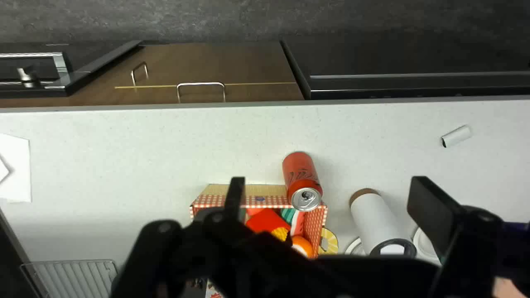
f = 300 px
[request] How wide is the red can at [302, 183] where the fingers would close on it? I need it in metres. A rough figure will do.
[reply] Approx. 0.06 m
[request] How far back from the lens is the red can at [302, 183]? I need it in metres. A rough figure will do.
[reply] Approx. 0.54 m
